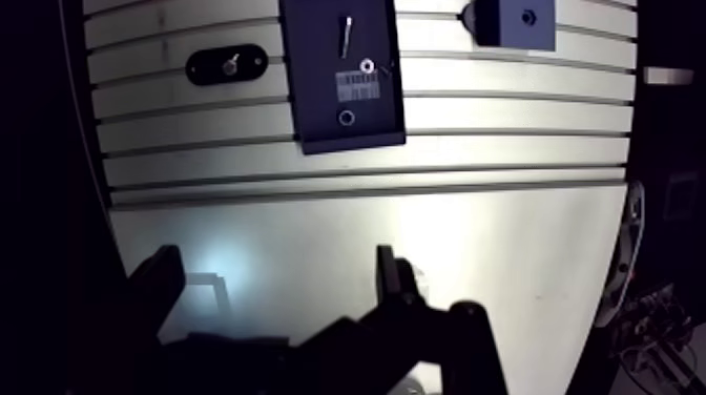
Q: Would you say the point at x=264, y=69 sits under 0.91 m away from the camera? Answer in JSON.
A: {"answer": true}
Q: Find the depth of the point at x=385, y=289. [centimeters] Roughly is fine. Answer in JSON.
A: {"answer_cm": 13}
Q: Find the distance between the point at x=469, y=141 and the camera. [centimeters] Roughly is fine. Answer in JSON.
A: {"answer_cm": 51}
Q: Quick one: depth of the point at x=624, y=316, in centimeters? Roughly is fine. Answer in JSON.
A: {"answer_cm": 174}
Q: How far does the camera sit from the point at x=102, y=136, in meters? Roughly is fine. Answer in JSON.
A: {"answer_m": 0.48}
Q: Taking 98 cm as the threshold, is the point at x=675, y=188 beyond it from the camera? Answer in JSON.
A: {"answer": true}
